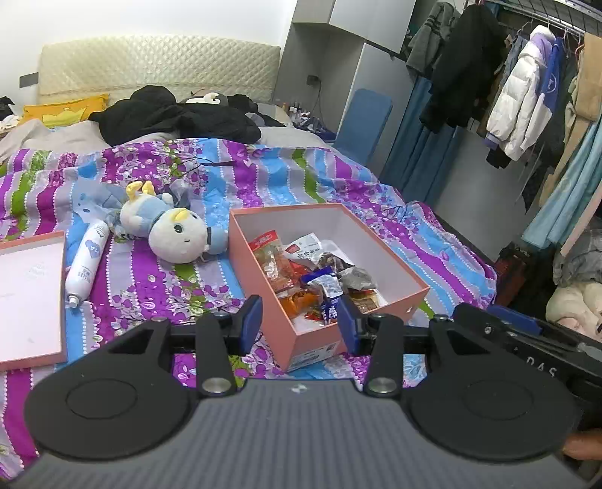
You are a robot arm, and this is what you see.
(1) Is the point at x=411, y=146 farther from the camera than the point at x=390, y=68?
Options: No | Yes
Solution: Yes
(2) Is the point at x=253, y=11 or the point at x=88, y=169 the nearer one?
Options: the point at x=88, y=169 | the point at x=253, y=11
Solution: the point at x=88, y=169
(3) What is the direct line distance between the point at x=421, y=188 and the point at x=390, y=68?
Options: 1.11 m | 4.50 m | 2.24 m
Solution: 1.11 m
(4) Taking 3 m as the threshold, is the point at x=421, y=188 beyond it from the camera?
Options: No | Yes
Solution: No
(5) What's the length of the vector from the point at x=538, y=233 to the point at x=253, y=11?
Options: 1.36 m | 2.33 m
Solution: 2.33 m
